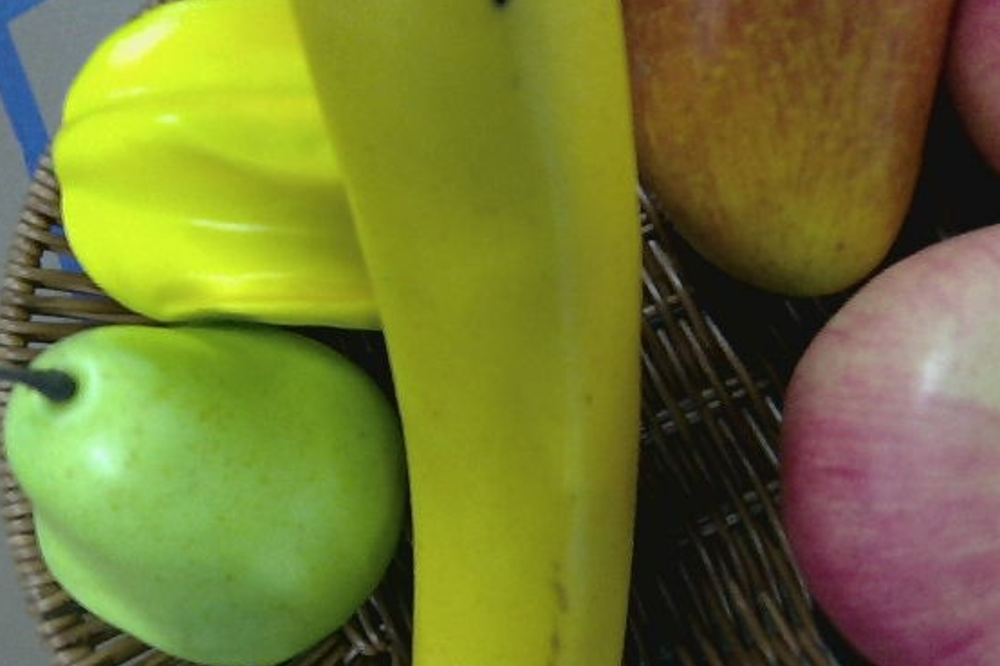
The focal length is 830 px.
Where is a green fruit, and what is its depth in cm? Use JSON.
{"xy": [215, 481], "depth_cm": 14.5}
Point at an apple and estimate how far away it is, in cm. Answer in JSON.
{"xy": [888, 453], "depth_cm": 12.9}
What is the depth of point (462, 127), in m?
0.095
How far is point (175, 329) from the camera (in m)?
0.160
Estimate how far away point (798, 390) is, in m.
0.146
